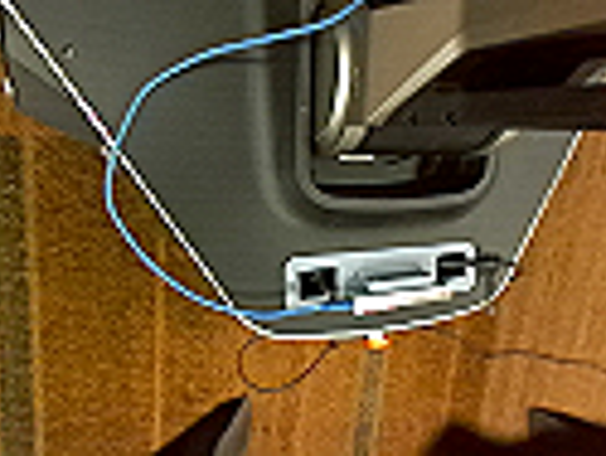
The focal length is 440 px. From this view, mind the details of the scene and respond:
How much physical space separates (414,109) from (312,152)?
120mm

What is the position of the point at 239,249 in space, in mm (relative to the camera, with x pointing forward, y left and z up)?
(387, 55, -19)

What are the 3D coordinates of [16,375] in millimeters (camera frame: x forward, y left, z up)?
(670, 432, -224)

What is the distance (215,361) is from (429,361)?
0.466 meters

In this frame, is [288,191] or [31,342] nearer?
[288,191]

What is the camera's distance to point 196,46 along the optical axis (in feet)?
1.158

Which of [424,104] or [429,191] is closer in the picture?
[424,104]

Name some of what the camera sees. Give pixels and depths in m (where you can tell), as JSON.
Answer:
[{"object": "blue cable", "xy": [113, 206]}, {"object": "wooden floor", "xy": [50, 351], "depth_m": 0.676}]

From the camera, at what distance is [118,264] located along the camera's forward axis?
680 mm

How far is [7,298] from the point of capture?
64.1cm

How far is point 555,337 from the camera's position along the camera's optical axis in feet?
3.426

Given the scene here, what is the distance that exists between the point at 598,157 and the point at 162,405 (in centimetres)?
104.7

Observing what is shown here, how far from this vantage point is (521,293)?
3.256 feet

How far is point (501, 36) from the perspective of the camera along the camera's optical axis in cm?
21.9

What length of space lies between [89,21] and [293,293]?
0.896 ft

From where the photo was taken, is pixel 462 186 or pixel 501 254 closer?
pixel 462 186

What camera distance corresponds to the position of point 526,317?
39.69 inches

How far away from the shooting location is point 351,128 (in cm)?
32.6
